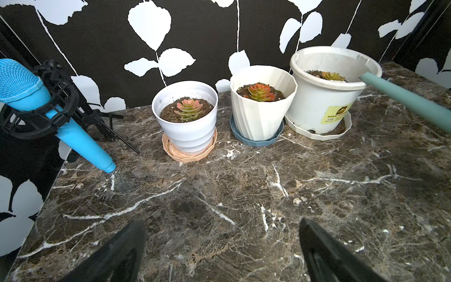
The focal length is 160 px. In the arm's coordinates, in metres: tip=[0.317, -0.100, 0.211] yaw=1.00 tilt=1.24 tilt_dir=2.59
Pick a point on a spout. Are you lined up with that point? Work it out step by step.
Spout: at (402, 99)
Going straight down, the gripper lands at: (228, 271)
Gap right in the image ≈ 0.272 m
Gap up in the image ≈ 0.174 m
Image right, in the arm's axes = (cos(yaw), sin(yaw)) = (cos(1.00), sin(1.00)) = (0.540, 0.841)
Image up, in the arm's axes = (-sin(yaw), cos(yaw)) = (-0.841, 0.540)
Move = gap right · image right + gap up · image up = 0.272 · (0.540, 0.841) + 0.174 · (-0.841, 0.540) = (0.001, 0.323) m
New position = tip + move = (0.317, -0.100) + (0.001, 0.323) = (0.318, 0.223) m
Length of the move = √(0.001² + 0.323²) = 0.323 m
Lined up (within 0.02 m)? 0.323 ≥ 0.02, so no
